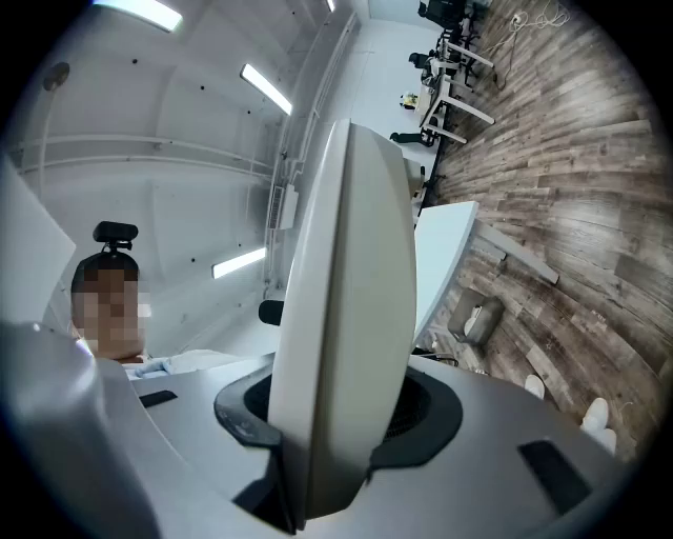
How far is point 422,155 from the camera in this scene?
281.8cm

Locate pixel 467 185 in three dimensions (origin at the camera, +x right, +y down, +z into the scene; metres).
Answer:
(1.700, -1.129, 1.582)

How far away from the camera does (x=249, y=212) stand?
3.137 metres

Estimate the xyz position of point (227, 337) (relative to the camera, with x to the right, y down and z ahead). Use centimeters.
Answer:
(-214.0, 127.4, 260.7)

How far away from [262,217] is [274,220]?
1.930 ft

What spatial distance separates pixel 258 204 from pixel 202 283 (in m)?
2.101

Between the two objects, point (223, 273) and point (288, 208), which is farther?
point (288, 208)

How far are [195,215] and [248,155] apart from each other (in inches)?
66.50

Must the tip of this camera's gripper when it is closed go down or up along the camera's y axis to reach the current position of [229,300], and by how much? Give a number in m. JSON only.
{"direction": "down", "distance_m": 0.570}

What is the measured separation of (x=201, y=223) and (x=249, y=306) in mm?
2201

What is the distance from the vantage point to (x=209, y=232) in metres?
2.304

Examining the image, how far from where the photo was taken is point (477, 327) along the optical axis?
864 millimetres

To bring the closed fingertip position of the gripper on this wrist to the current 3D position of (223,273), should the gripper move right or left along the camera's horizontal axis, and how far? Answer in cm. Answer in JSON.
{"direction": "left", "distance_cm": 172.5}

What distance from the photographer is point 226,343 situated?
246.9cm

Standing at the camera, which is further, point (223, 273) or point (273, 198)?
point (273, 198)

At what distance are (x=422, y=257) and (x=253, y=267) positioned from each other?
3.834m

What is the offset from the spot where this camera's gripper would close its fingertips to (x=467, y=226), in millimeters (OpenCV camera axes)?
(498, -224, 383)

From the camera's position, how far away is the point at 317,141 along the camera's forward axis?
3.264m

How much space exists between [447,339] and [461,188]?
197.8 cm

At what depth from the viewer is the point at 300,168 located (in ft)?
10.682

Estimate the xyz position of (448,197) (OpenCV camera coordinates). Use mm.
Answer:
(1766, -1189, 2090)

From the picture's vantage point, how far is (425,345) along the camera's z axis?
1.638m

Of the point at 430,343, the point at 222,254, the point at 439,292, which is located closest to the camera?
the point at 439,292

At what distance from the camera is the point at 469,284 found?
1.304 m

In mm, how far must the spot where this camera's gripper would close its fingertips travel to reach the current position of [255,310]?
4090

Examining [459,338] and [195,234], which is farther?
[195,234]

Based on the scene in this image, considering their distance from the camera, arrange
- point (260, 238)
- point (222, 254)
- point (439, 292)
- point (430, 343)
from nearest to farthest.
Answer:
point (439, 292), point (430, 343), point (222, 254), point (260, 238)
